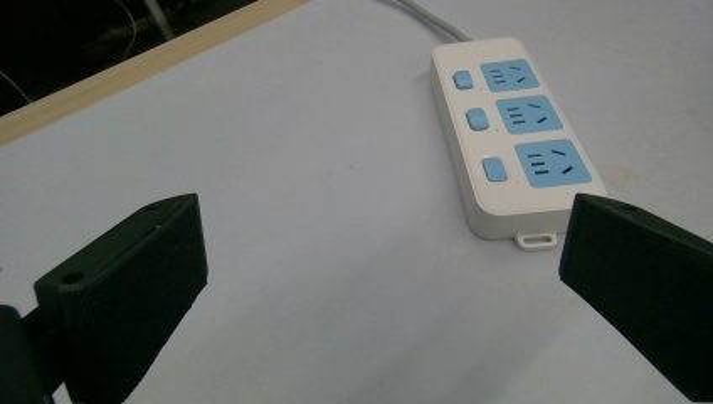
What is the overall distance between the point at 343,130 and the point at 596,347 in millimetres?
213

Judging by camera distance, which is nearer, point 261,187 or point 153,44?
point 261,187

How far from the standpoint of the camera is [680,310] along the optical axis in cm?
6.7

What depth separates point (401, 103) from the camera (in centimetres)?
30.0

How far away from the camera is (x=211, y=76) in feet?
1.152

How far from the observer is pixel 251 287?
0.719 ft

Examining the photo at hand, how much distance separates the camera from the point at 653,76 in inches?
11.22

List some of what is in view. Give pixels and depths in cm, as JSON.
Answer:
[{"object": "strip", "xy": [513, 140], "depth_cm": 22.5}]

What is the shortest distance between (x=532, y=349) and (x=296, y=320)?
12.4 centimetres

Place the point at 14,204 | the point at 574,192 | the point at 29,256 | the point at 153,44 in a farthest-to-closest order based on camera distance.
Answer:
the point at 153,44, the point at 14,204, the point at 29,256, the point at 574,192

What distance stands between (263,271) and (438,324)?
107 millimetres

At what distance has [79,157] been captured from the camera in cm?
30.3

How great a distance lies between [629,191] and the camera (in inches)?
8.98

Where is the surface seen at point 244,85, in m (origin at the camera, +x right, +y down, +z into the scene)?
(-0.104, -0.109, 0.337)

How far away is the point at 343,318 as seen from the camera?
0.663 ft

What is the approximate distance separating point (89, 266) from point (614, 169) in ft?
0.923

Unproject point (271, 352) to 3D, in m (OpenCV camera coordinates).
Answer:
(-0.046, 0.081, 0.196)
